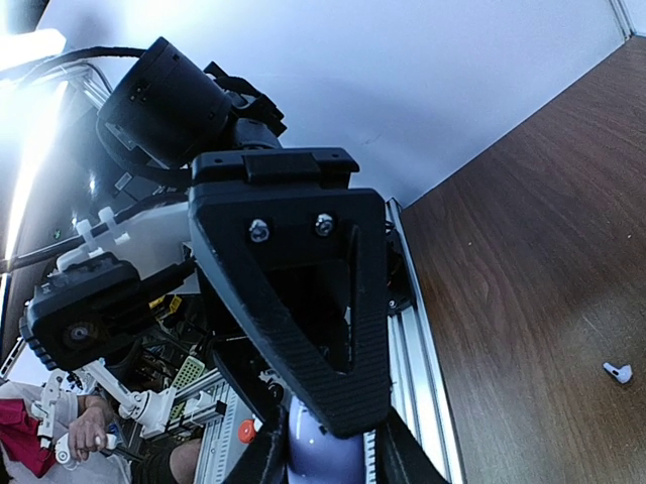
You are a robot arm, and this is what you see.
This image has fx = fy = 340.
- In terms of distance from the camera, by what margin does the spot at pixel (430, 246) exceed the spot at pixel (105, 268) in centimeters? Answer in a sentence.
- I'd say 45.7 centimetres.
- From where this photo was taken, how far away is the spot at pixel (509, 317) in centimeters? Tell me briefly.
- Approximately 37.1 centimetres.
- Say the depth of the spot at pixel (395, 442). Answer in centimeters. Answer in a sentence.
- It's roughly 7.0 centimetres from the lens.
- How far back from the lens is the spot at pixel (163, 13) in centimeters? Tell me briefly.
- Estimated at 51.2 centimetres.
- Which is closer to the camera if you compare the spot at pixel (559, 141) and the spot at pixel (382, 39)? Answer in a sentence.
- It's the spot at pixel (559, 141).
